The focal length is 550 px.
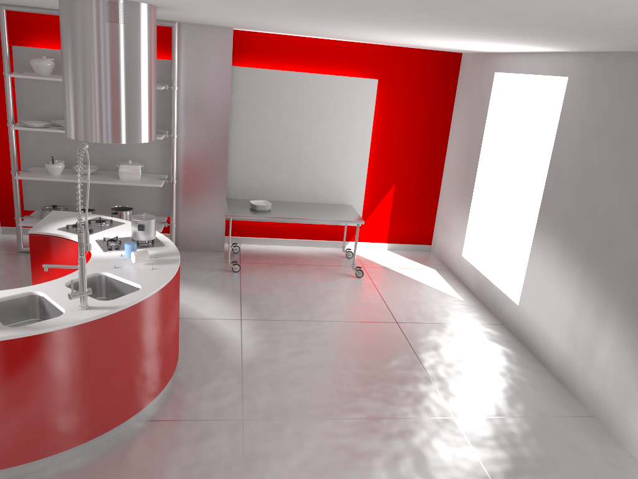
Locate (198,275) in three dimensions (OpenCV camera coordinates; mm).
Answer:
(-1316, 398, 6029)

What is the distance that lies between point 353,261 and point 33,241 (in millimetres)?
3356

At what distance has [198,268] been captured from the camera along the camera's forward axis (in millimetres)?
6240

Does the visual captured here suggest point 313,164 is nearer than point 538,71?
No

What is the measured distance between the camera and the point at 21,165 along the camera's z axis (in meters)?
6.24

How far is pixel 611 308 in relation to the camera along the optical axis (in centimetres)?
400

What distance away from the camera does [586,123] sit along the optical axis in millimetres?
4369

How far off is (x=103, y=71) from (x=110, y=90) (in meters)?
0.13

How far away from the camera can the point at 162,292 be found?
3.56m

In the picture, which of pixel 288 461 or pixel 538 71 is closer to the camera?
pixel 288 461

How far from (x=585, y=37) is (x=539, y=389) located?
2.68 meters

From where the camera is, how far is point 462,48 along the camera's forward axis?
5.83 meters

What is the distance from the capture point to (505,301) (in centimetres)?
551

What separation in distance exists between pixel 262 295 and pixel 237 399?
185cm

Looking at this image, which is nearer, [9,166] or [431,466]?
[431,466]

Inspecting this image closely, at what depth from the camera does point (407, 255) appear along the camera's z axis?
24.1 feet

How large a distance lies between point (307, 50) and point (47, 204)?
3.54m

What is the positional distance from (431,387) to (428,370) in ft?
0.86

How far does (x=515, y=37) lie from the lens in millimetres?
3629

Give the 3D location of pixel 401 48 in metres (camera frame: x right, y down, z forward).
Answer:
(1.00, -2.31, 6.71)

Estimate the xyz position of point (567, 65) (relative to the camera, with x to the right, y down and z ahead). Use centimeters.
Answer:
(209, -146, 465)

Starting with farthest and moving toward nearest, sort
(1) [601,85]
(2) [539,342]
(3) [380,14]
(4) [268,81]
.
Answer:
(4) [268,81] → (2) [539,342] → (1) [601,85] → (3) [380,14]

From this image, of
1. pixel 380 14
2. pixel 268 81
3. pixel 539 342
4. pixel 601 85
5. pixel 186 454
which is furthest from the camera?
pixel 268 81
